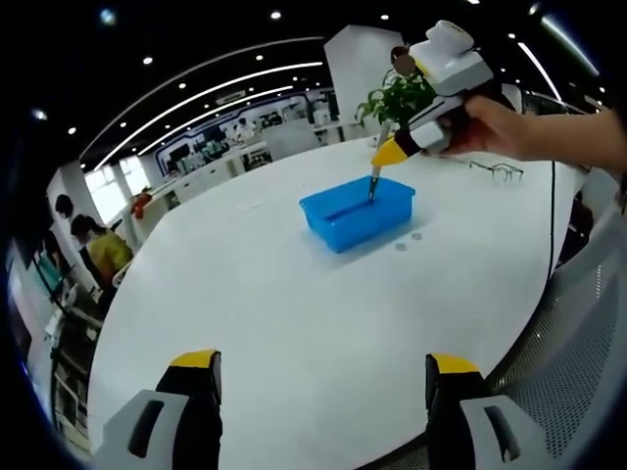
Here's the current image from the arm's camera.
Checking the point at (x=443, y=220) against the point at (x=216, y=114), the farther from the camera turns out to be the point at (x=216, y=114).
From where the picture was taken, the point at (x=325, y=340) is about 20.0 cm away.
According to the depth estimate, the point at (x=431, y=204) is 36.0 cm from the camera.
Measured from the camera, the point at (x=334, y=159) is 75.8 cm away.
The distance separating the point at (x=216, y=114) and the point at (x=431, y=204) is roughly 532.7 cm.
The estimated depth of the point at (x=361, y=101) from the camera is 247.0 cm.
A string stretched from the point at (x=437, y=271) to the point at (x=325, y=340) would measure 16.1 cm.
